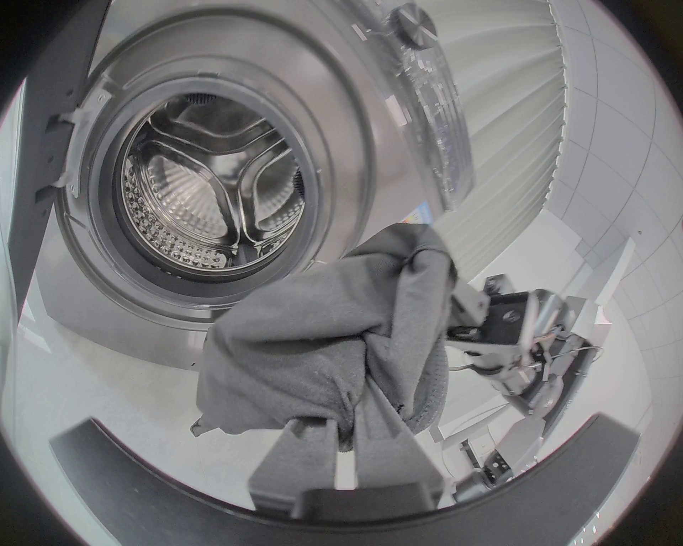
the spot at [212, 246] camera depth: 48.1 cm
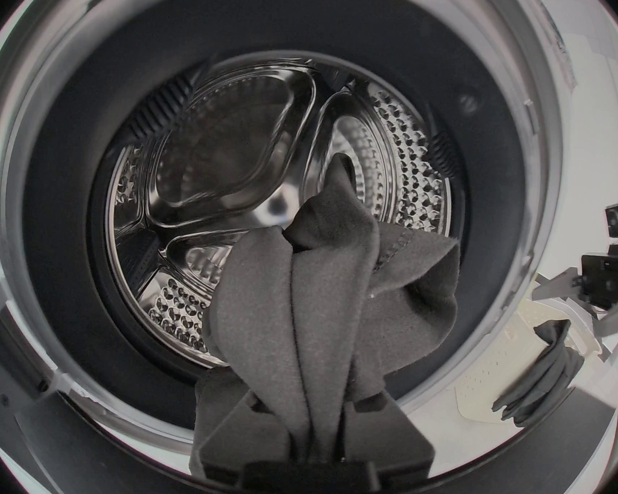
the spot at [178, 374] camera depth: 13.1 cm
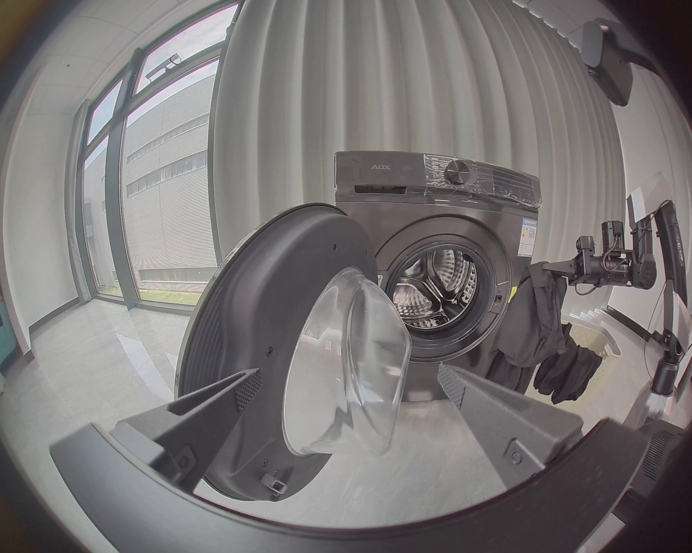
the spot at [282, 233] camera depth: 14.8 cm
